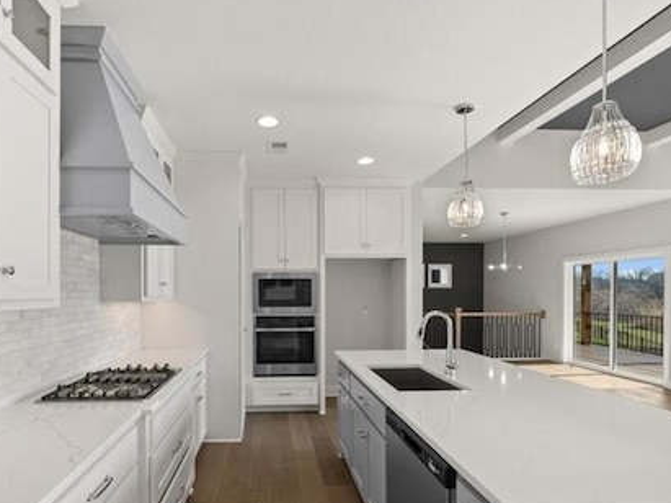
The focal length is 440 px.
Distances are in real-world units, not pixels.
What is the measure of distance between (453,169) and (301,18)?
3.81 meters

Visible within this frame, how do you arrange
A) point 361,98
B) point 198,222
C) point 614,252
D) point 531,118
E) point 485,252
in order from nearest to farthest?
point 361,98
point 198,222
point 531,118
point 614,252
point 485,252

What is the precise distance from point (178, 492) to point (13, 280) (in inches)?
66.5

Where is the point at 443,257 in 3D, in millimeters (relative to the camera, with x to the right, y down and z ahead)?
(2438, 179, 10574)

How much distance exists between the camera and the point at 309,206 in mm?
5067

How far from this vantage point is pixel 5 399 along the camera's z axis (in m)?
1.69

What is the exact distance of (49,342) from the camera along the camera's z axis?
6.85ft

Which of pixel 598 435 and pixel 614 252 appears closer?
pixel 598 435

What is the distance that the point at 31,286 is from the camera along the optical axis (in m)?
1.37

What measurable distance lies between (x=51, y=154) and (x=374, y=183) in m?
3.90

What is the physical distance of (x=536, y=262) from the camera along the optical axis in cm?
915

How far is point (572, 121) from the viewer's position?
5320 millimetres

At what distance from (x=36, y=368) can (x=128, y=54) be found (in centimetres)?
163

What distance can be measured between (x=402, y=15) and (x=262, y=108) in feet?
4.01

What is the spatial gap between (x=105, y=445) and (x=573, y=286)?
28.1 ft

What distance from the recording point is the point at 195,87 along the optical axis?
8.66ft

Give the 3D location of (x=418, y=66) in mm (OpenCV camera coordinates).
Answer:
(430, -988, 2530)

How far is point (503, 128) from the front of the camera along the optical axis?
5.31 meters

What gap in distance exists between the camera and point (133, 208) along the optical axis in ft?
5.72

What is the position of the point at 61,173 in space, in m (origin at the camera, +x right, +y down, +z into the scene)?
(-1.12, -0.31, 1.72)

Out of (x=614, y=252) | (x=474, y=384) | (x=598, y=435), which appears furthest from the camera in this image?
(x=614, y=252)

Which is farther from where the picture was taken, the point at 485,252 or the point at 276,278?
the point at 485,252

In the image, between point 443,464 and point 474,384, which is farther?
point 474,384
